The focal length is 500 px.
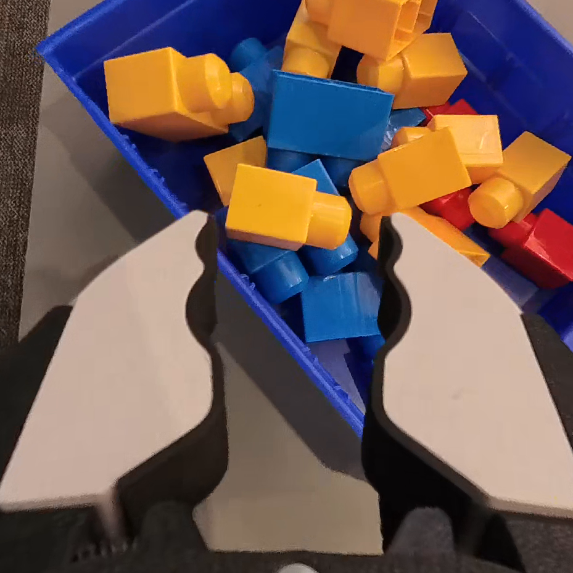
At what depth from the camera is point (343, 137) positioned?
26.1 cm

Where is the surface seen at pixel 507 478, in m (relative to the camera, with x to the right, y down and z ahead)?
(0.029, 0.025, 0.066)

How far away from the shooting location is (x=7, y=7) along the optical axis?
1108mm

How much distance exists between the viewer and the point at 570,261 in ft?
0.981

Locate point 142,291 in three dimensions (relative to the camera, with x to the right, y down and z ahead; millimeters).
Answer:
(-28, 0, 98)

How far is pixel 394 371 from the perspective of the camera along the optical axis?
3.19 inches

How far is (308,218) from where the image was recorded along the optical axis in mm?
229

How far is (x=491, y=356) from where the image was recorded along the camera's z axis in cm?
8.4

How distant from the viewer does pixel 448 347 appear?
3.37 inches

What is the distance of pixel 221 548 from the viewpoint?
0.294 metres

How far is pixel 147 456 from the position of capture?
69 mm

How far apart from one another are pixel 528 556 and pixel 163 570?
41mm

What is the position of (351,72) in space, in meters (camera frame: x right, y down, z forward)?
(0.046, -0.150, 0.333)
